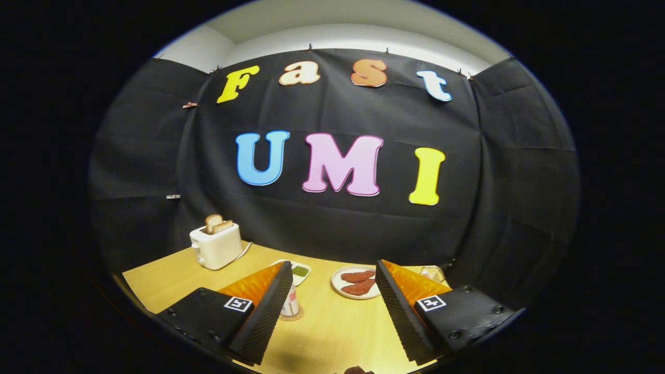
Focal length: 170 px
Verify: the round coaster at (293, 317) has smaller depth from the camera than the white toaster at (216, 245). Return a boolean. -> True
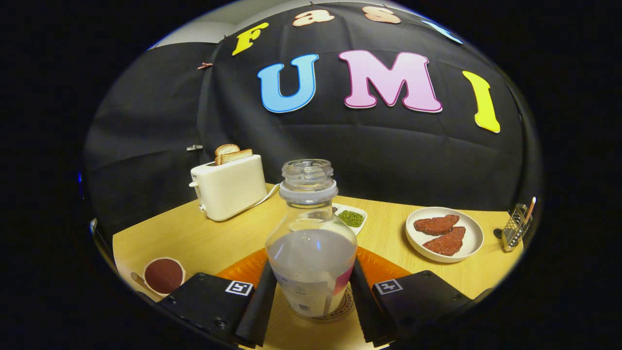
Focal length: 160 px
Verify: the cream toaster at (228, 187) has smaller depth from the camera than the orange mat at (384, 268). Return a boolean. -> False
